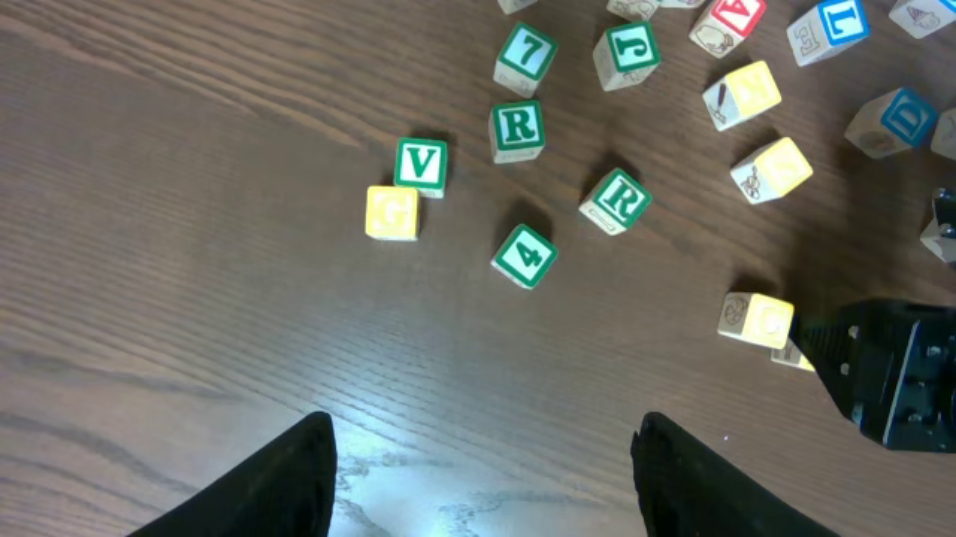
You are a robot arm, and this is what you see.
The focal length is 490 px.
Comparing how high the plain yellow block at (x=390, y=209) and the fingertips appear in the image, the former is higher.
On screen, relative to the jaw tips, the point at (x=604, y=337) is higher.
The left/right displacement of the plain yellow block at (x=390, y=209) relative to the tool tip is 55 millimetres to the left.
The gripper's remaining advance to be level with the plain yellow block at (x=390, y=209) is 209 millimetres.
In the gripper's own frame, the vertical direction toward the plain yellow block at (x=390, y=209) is down.
